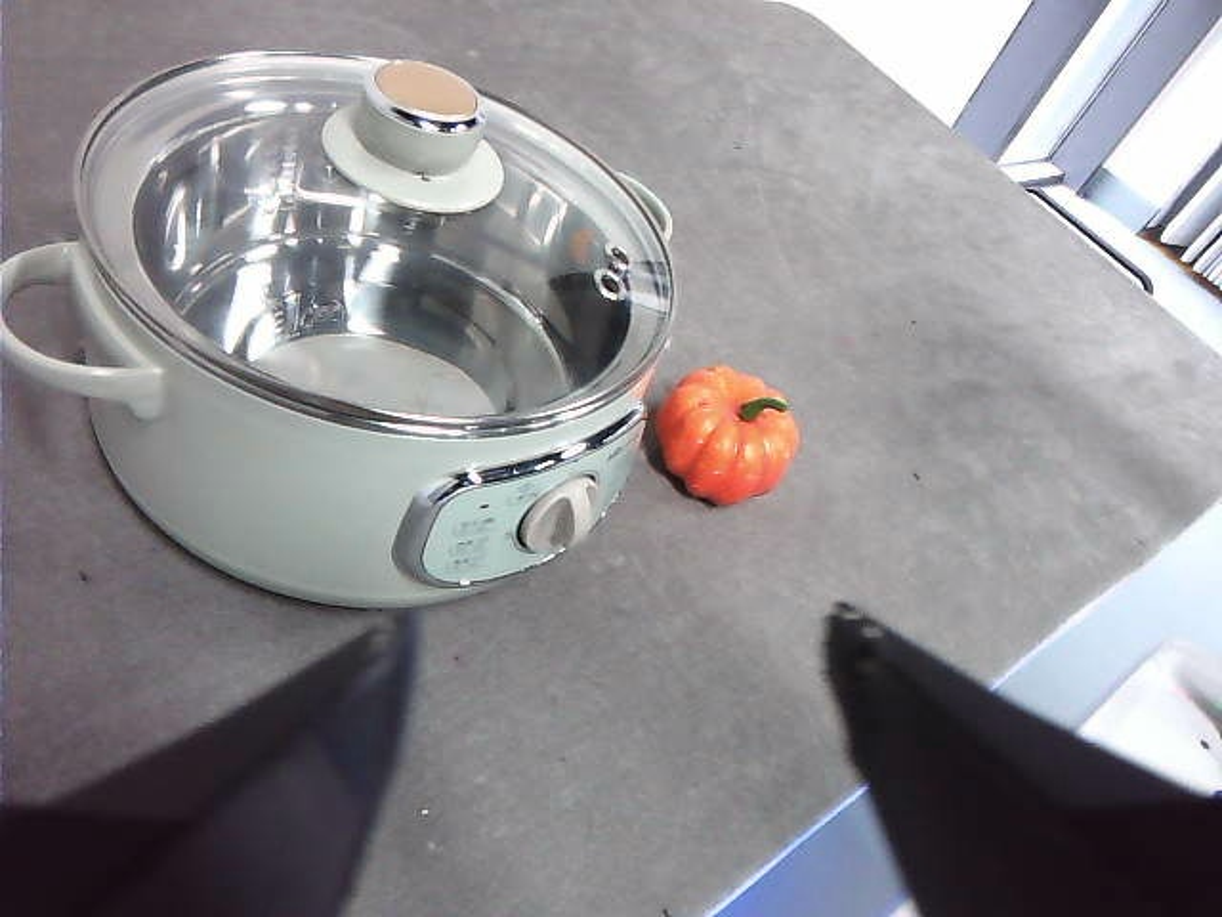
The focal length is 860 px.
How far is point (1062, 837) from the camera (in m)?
0.076
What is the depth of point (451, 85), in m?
0.337
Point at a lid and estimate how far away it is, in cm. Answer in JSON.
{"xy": [354, 234], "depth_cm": 44.1}
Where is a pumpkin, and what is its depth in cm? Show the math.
Location: (728, 428)
Edges: (667, 397), (783, 474)
Apparent span = √((783 − 667)² + (474 − 397)²) = 139 px
True span ≈ 8.1 cm
Distance from the camera = focal length × true span / apparent span = 860 × 8.1 / 139 = 50.1 cm
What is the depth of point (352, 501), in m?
0.317
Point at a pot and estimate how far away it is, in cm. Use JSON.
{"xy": [371, 300], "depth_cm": 47.3}
